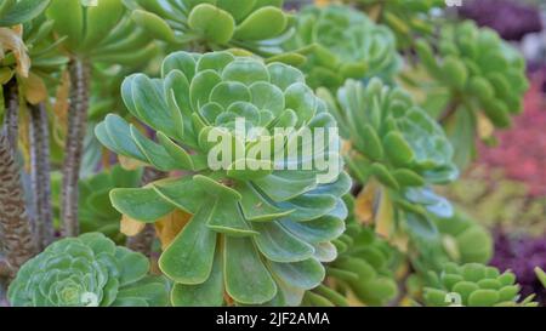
<question>Estimate how far from the lens point (x=499, y=281) is.</question>
<answer>110.1 centimetres.</answer>
<question>For point (x=428, y=262) and point (x=6, y=107), how much farther from the camera is the first?</question>
<answer>39.1 centimetres.</answer>
<question>depth check: the thick succulent stem at (x=74, y=144) vs the aeonium rosette at (x=234, y=176), which is farther</question>
<answer>The thick succulent stem.</answer>
<question>Guess how far point (x=394, y=176) is from the lens.</question>
<answer>123.1 centimetres.</answer>
